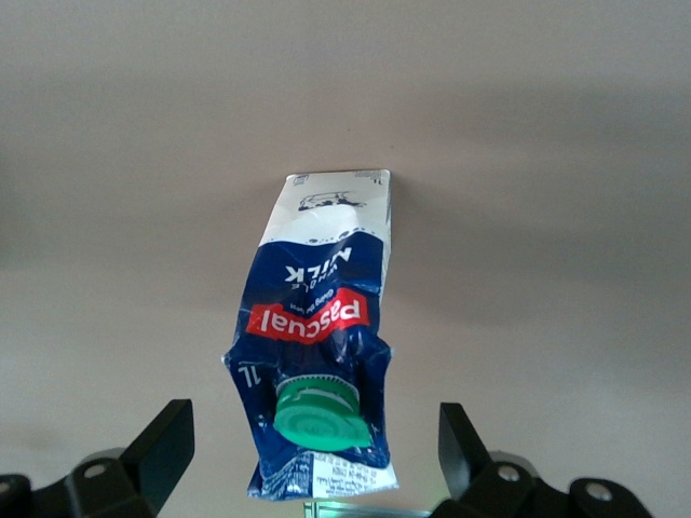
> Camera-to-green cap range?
142 mm.
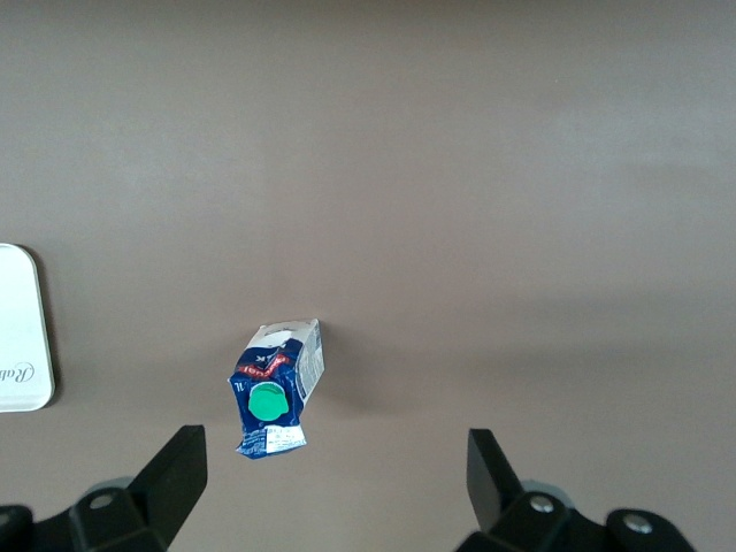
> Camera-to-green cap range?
386 mm.
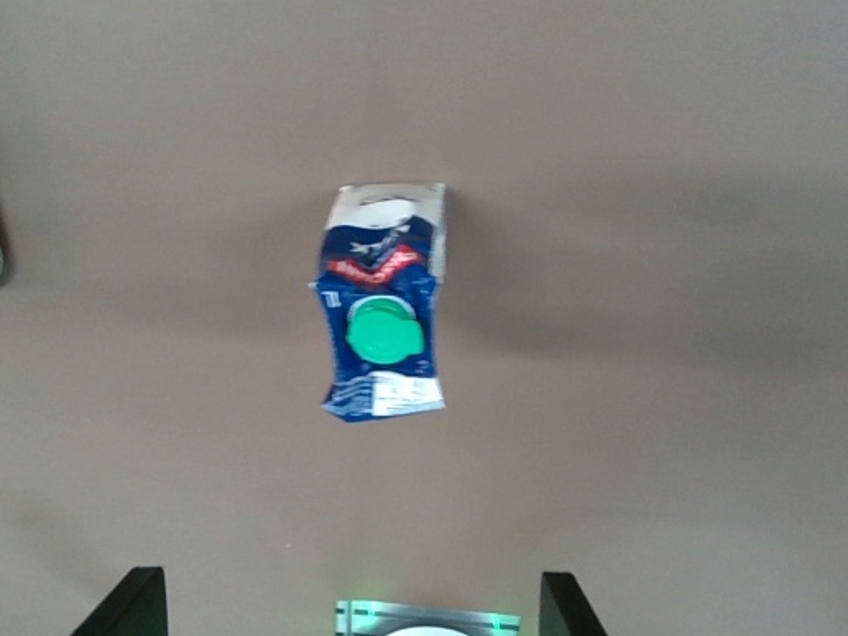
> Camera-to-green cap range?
301 mm.
